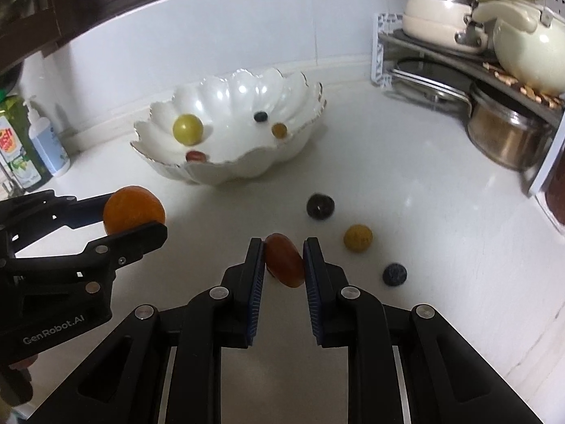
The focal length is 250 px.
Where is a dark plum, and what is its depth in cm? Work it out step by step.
Position in the image: (319, 206)
Edge pixels: (306, 204), (335, 210)
Size in the image = √((335 - 306)² + (210 - 204)²) = 30 px
Real size ≈ 3.0 cm
Distance = focal length × real size / size in the image = 250 × 3.0 / 30 = 25.0 cm
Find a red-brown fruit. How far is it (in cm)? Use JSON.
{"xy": [285, 259], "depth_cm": 11.5}
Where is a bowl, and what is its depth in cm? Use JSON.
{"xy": [280, 149], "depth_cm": 26.6}
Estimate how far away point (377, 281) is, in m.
0.20
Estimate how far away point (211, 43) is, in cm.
42.3
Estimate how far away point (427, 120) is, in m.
0.39
